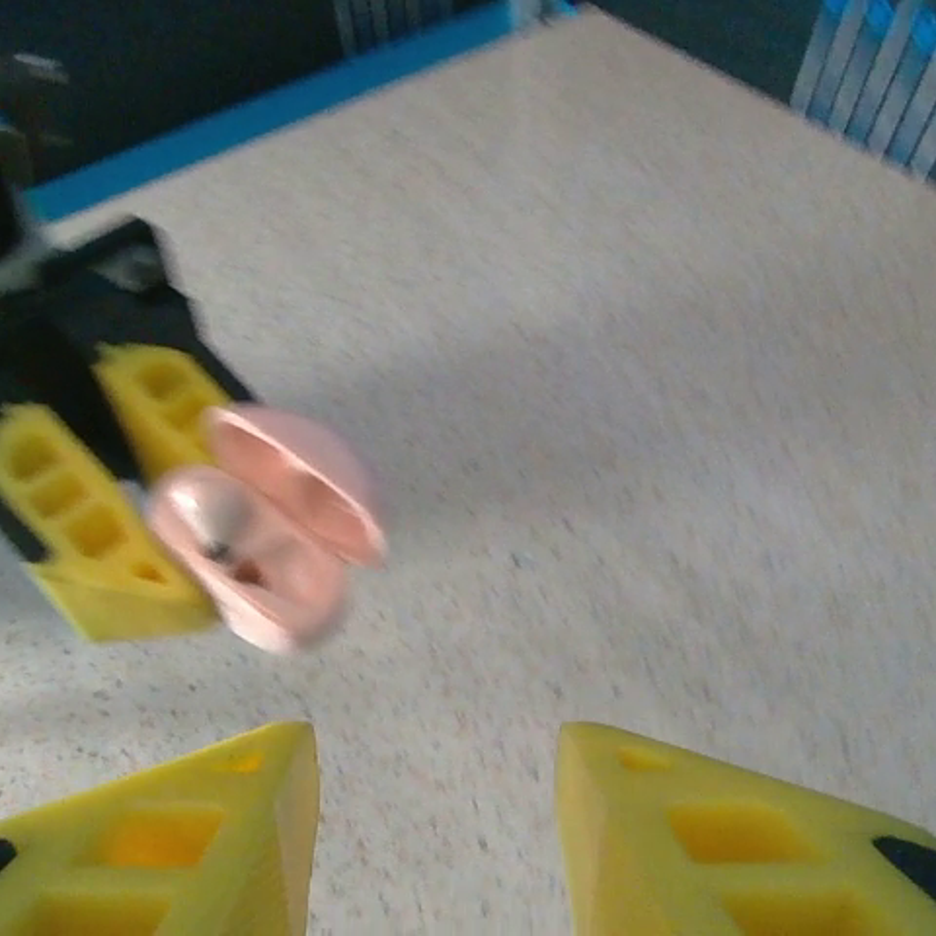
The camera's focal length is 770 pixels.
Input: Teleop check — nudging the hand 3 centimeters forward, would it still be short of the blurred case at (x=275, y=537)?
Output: Yes.
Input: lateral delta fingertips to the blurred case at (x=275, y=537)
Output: Left: 3.4 centimeters.
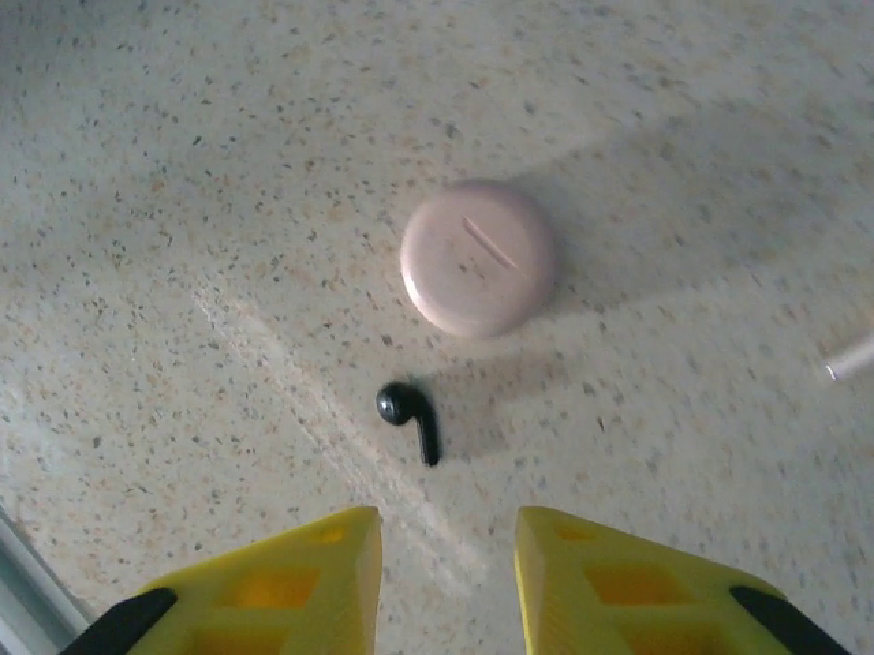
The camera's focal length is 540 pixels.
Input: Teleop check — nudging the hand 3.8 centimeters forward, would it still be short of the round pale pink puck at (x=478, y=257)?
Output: Yes.
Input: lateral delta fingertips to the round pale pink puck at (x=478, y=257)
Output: Right: 1.0 centimeters.
